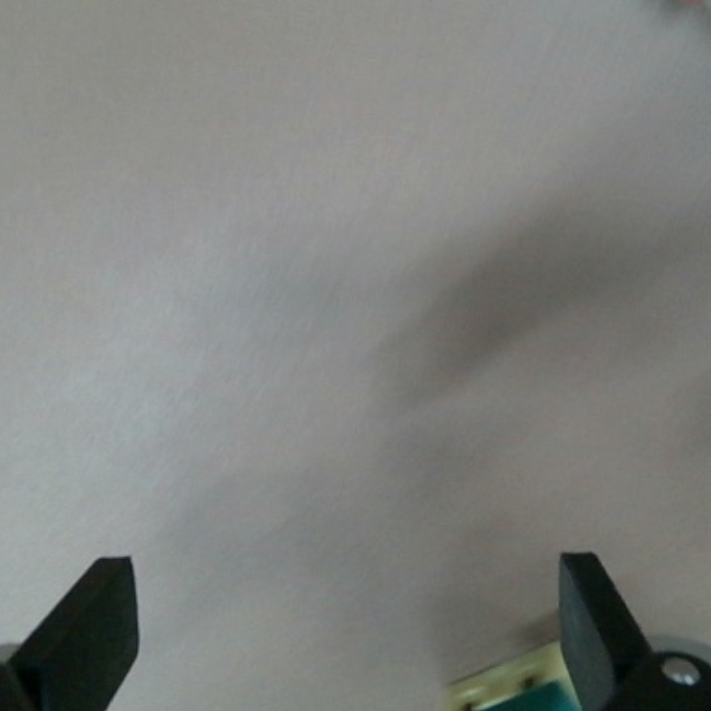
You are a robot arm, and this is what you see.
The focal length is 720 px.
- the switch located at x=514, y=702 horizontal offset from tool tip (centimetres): 5 to the right
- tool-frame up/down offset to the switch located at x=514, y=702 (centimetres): 6 down
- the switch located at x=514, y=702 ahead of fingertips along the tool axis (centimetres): 4
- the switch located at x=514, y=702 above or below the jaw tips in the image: below
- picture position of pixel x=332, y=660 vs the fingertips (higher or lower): lower
